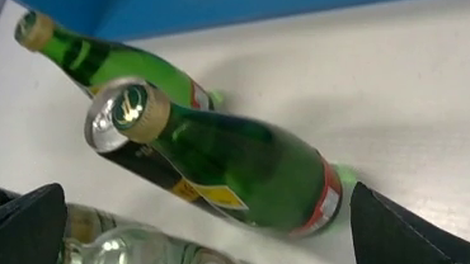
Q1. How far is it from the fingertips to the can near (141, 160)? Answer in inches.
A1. 7.0

